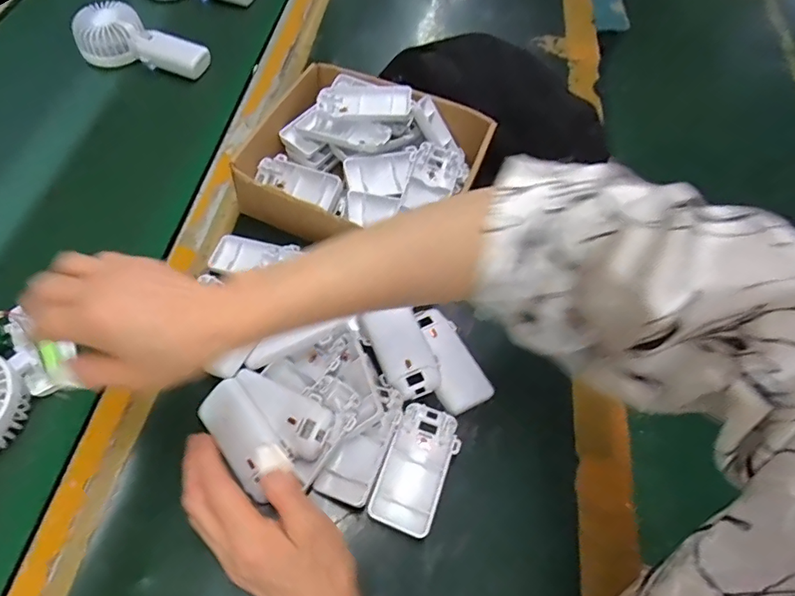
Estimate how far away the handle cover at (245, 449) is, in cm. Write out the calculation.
Opposite edges: (204, 400), (267, 501)
Real size ≈ 9.2 cm
Size in pixels = √((267 − 204)² + (501 − 400)²) = 119 px
Focal length ≈ 480 px
Depth = focal length × real size ÷ size in pixels = 480 × 9.2 ÷ 119 = 37.1 cm
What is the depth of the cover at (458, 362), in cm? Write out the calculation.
Opposite edges: (416, 311), (476, 406)
Real size ≈ 9.6 cm
Size in pixels = √((476 − 416)² + (406 − 311)²) = 112 px
Depth = focal length × real size ÷ size in pixels = 480 × 9.6 ÷ 112 = 41.1 cm
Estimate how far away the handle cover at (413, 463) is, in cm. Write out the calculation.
Opposite edges: (439, 410), (394, 530)
Real size ≈ 9.8 cm
Size in pixels = √((439 − 394)² + (530 − 410)²) = 128 px
Depth = focal length × real size ÷ size in pixels = 480 × 9.8 ÷ 128 = 36.8 cm
